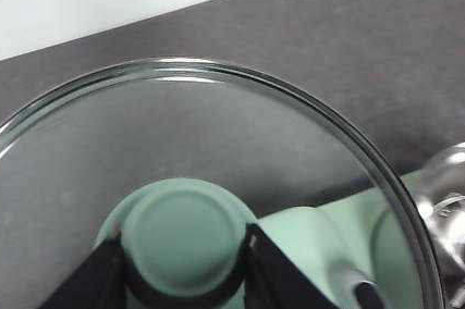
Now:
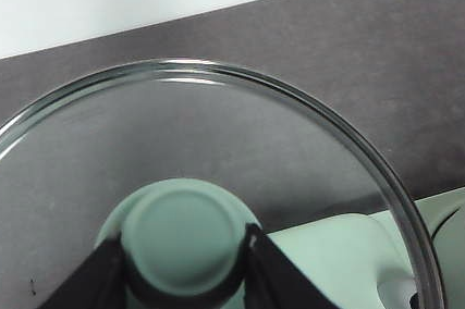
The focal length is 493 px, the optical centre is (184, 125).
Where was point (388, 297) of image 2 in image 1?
[336, 287]
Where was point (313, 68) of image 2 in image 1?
[261, 65]
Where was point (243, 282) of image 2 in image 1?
on the gripper
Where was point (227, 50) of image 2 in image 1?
[176, 53]
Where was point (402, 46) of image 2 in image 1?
[347, 39]
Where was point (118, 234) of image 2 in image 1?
on the gripper
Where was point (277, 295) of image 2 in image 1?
on the gripper
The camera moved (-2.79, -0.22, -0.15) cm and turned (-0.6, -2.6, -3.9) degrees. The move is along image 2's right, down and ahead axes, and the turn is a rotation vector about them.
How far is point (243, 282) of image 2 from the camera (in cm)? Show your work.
In image 1: it moves with the camera, so can't triangulate
Estimated depth ≈ 11.2 cm
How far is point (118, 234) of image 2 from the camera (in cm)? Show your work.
In image 1: it moves with the camera, so can't triangulate
Estimated depth ≈ 11.5 cm
